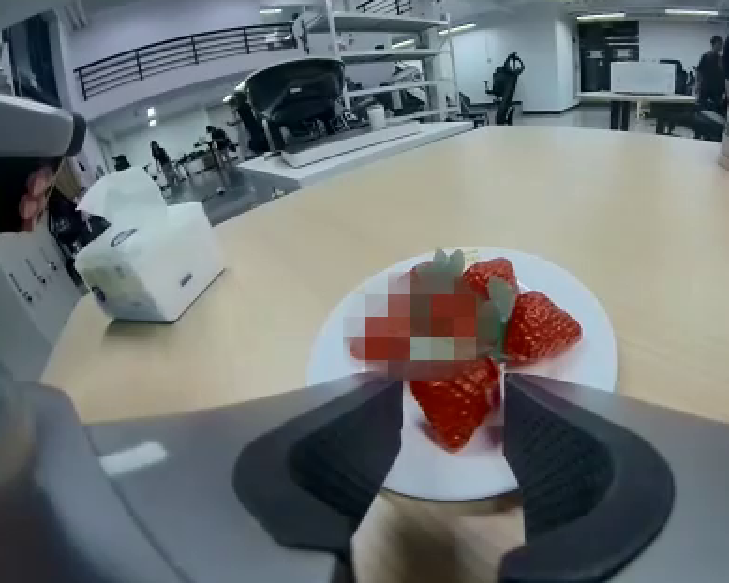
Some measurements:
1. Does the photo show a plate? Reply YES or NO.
YES
